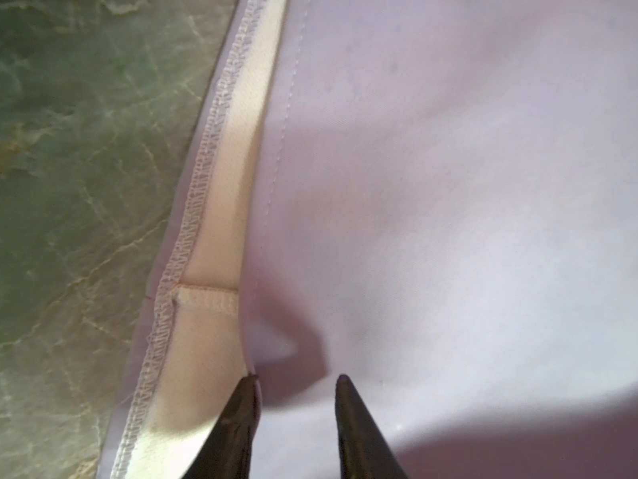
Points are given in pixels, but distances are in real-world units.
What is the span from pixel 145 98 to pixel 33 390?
0.103m

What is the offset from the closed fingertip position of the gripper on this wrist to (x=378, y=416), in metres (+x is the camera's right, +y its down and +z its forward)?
(0.031, 0.014, 0.011)

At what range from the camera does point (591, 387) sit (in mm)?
97

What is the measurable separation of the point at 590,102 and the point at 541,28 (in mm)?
26

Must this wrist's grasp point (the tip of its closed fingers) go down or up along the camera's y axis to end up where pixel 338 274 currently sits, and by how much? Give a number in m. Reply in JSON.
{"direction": "up", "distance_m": 0.038}

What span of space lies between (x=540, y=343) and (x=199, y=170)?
127 millimetres

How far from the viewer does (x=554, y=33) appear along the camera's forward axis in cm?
8.7

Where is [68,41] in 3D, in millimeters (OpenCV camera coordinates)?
(-83, -61, 81)

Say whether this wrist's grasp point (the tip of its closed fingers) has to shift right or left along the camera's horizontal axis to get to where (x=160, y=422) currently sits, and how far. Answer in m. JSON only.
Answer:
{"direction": "left", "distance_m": 0.051}

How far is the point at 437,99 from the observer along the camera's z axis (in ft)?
0.290

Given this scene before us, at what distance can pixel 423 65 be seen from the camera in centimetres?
8.9

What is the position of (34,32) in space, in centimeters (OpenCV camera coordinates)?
(-9.2, -6.3, 7.8)

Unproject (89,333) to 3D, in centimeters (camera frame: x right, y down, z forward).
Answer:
(-8.2, 3.1, 8.8)

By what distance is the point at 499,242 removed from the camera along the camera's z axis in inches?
3.56

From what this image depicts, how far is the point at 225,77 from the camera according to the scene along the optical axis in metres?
0.091

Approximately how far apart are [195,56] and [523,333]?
140 millimetres

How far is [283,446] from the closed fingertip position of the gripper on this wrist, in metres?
0.028

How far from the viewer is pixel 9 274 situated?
0.082 m

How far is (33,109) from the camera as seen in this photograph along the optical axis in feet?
0.262

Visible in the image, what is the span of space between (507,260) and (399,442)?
7.5cm

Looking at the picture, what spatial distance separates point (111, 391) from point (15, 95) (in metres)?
0.100

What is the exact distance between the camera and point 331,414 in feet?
0.353
